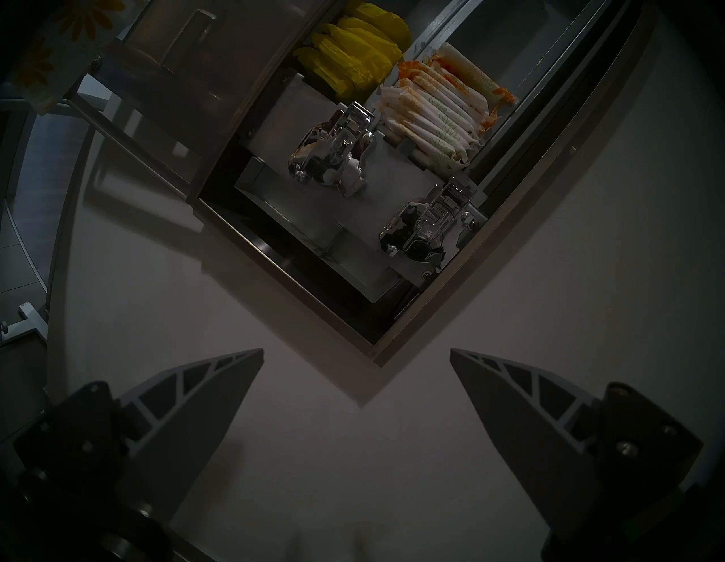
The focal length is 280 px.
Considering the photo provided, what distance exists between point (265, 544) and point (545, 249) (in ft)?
2.556

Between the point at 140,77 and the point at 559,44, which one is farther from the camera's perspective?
the point at 140,77

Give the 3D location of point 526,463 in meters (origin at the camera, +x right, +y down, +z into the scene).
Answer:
(0.046, 0.050, 0.065)

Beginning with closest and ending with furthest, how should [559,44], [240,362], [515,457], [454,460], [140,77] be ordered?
1. [515,457]
2. [240,362]
3. [559,44]
4. [140,77]
5. [454,460]

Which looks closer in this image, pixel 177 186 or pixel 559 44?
pixel 559 44

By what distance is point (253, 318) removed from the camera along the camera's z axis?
38.7cm

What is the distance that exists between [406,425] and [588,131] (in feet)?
1.453

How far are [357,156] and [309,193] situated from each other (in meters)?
0.066

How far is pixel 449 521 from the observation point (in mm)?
406

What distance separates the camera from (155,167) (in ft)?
1.032

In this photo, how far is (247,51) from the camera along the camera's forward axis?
10.67 inches

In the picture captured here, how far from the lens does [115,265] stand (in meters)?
0.418

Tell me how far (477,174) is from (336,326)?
0.222 metres

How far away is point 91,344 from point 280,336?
44.6 centimetres

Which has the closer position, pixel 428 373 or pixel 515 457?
pixel 515 457

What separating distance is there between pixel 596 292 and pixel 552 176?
0.500 ft

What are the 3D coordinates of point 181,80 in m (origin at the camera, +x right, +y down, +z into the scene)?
(-0.213, -0.239, 0.281)

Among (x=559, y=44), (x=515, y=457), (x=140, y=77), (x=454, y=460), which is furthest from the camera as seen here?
(x=454, y=460)

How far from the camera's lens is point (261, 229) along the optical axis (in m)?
0.317

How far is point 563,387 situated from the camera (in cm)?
6.8

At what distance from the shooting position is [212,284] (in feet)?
1.274

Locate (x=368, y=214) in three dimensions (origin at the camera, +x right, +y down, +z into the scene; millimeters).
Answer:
(11, -68, 292)

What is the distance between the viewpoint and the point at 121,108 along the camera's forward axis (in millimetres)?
360
